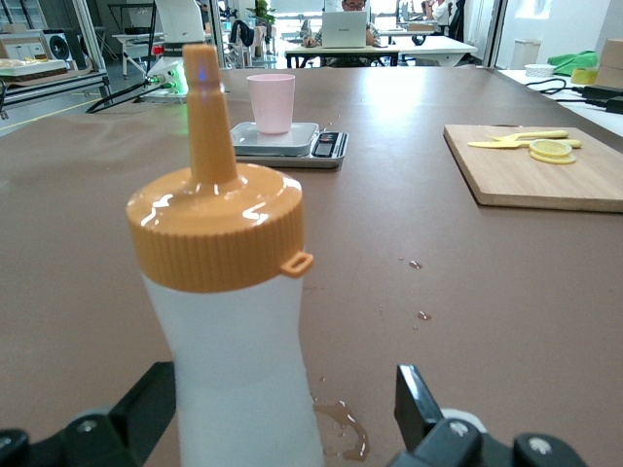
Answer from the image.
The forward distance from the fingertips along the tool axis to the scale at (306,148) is 16.6 inches.
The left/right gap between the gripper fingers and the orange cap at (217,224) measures 0.5 inches to the left.
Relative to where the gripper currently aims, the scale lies 0.1 inches to the right and 5.6 inches up.
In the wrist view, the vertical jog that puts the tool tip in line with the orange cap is 2.8 inches up.
